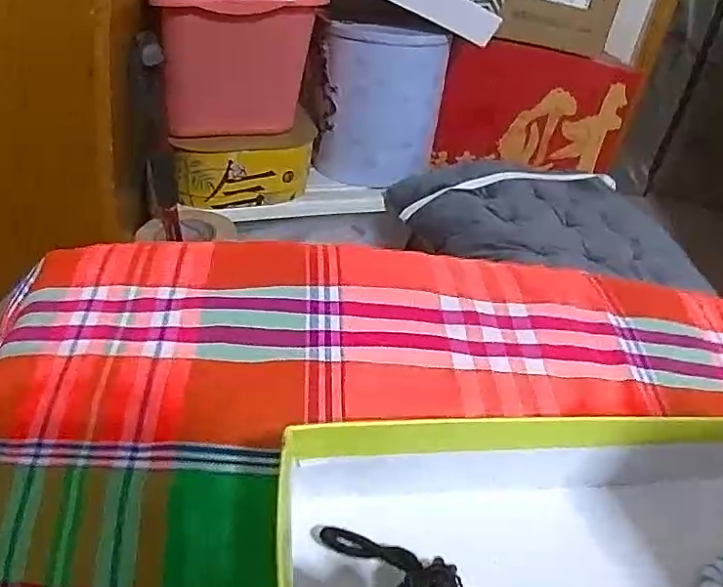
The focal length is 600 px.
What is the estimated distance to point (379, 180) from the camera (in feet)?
3.069

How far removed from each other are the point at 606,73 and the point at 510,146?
232 millimetres

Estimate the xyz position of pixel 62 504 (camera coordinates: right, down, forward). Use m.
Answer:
(-0.096, 0.060, 0.163)

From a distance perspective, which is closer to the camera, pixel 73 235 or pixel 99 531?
pixel 99 531

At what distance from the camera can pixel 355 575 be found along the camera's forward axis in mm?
153

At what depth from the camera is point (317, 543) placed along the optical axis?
159mm

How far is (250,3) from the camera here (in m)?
0.671

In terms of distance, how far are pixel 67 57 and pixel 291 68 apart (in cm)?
36.1

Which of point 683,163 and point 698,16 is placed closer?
point 698,16

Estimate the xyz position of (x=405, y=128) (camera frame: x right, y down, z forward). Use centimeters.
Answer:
(6.2, -25.6, 89.8)

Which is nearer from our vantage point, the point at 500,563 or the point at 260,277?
the point at 500,563

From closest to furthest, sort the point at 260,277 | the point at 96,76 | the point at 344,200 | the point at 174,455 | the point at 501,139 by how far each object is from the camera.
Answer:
the point at 174,455 → the point at 260,277 → the point at 96,76 → the point at 344,200 → the point at 501,139

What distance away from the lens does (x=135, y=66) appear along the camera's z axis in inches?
23.60

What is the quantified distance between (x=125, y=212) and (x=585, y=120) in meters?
0.826

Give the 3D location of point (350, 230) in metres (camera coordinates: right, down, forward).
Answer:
(-0.018, -0.095, 0.895)

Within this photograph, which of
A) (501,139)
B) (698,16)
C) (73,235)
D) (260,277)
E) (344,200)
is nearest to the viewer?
(260,277)

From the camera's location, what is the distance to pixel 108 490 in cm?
17.0

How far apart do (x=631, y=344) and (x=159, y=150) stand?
629mm

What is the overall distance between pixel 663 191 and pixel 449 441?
188.4 cm

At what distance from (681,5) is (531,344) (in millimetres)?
1578

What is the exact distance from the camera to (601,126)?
1.072 metres

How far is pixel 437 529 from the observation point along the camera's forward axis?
167mm

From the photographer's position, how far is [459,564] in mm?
159
